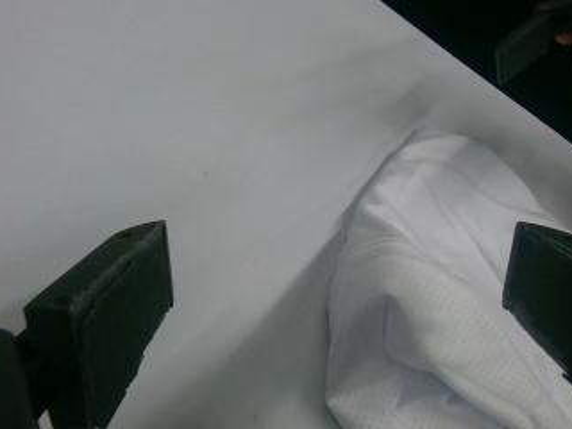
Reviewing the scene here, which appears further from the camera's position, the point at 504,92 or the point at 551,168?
the point at 504,92

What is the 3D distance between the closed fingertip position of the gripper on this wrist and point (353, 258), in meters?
0.046

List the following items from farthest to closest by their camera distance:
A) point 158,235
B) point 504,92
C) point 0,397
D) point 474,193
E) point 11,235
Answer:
point 504,92, point 474,193, point 11,235, point 158,235, point 0,397

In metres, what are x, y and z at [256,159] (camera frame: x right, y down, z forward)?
(-0.015, -0.028, 0.198)

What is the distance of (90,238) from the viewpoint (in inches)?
5.44

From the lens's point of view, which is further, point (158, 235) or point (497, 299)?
point (497, 299)

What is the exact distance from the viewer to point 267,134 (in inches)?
8.40

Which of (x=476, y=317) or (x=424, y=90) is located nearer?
(x=476, y=317)

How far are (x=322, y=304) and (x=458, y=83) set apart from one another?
32.2cm

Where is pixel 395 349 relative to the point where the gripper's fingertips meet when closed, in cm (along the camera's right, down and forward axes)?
(2.2, 3.8, 1.5)

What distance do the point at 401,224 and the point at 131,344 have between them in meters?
0.161

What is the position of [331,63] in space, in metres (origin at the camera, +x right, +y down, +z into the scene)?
(0.035, -0.116, 0.297)

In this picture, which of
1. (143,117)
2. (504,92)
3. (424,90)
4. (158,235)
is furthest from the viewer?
(504,92)

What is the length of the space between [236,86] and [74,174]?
0.112 m

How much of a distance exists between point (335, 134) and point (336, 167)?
30 millimetres

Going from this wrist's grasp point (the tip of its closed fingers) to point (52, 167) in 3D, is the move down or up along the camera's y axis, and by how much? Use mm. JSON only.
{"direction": "up", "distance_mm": 25}

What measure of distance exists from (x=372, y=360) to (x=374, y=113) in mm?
191

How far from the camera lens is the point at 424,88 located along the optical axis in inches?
13.34

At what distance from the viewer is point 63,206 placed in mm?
142

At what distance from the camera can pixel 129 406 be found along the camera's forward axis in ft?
0.368

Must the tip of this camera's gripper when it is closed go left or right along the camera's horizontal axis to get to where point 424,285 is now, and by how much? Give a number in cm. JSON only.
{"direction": "right", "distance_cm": 3.3}

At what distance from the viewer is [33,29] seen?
191 mm

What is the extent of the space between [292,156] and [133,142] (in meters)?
0.080

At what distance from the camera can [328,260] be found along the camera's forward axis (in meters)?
0.175

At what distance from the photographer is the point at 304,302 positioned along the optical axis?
0.512 feet

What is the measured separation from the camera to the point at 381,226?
19.5 cm

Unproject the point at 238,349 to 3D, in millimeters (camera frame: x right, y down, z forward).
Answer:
(-16, 46, 134)
